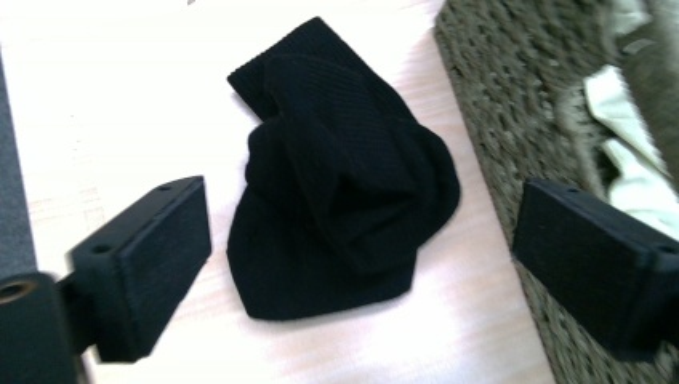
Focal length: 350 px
Prompt: What distance separates the spot at pixel column 580, row 263 from the camera? No need to be exact.
Response: Its depth is about 75 millimeters.

Prompt: What distance separates the spot at pixel column 13, row 200 from the camera? No need to be exact.
Response: Its depth is about 780 millimeters.

Prompt: What distance separates the spot at pixel column 642, row 90 from the camera? No need to be exact.
Response: Its depth is about 116 millimeters.

Prompt: What distance separates the spot at pixel column 510, row 112 from the camera? No need to be exact.
Response: Its depth is about 182 millimeters.

